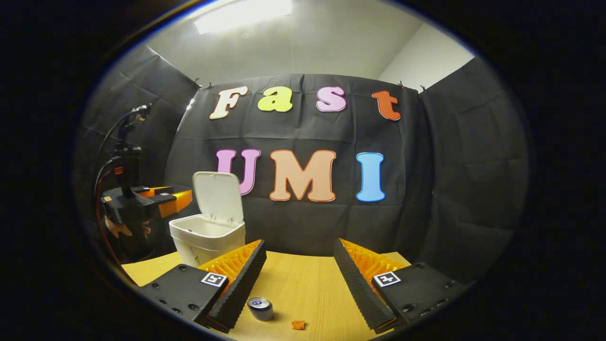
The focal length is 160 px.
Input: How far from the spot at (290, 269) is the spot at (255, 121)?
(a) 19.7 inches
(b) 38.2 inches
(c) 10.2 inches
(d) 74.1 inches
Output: (b)
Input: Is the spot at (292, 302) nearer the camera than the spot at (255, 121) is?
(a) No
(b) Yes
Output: (b)
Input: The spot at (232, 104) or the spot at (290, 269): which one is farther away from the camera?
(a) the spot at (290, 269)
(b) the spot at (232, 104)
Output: (b)
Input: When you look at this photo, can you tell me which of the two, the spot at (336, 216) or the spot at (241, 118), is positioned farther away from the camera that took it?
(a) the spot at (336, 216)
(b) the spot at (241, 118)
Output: (b)
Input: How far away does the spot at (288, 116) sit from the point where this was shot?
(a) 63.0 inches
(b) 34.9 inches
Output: (b)
